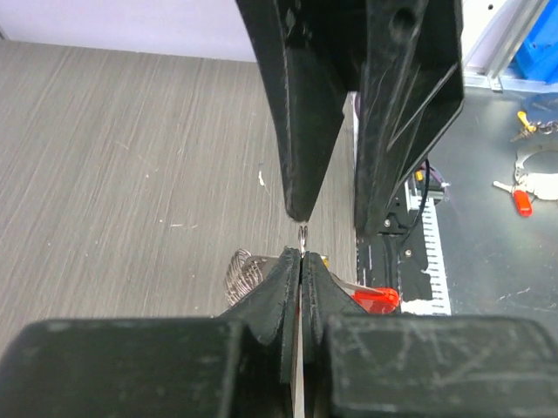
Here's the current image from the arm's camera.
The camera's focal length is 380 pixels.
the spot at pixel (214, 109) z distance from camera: 68.9 centimetres
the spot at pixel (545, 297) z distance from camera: 50.9 centimetres
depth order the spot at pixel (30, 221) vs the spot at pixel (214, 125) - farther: The spot at pixel (214, 125)
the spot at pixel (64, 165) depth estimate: 61.9 centimetres
